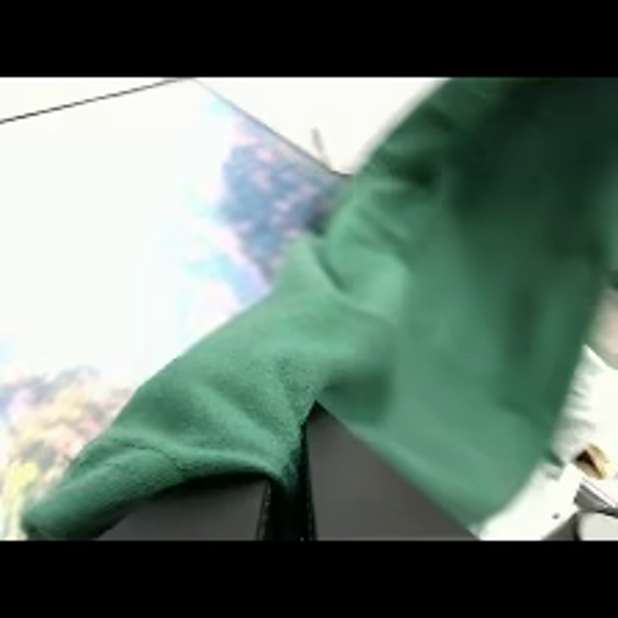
Q: Can you tell how far the point at (566,514) is from the camera?
A: 86.5 cm
Q: From where this photo was taken, how far away is the point at (575,440)?
A: 92.8 cm
Q: Work out how far the point at (575,440) is from the point at (580,509).
A: 9.7 cm
Q: please estimate depth for the point at (577,467)
A: 93.5 cm
Q: What distance separates the point at (589,431) from the camera?
A: 93.4 cm
Q: Checking: how far is the point at (580,509) from my camera right now?
A: 88.0 cm
Q: Find the depth of the point at (575,459).
A: 94.1 cm
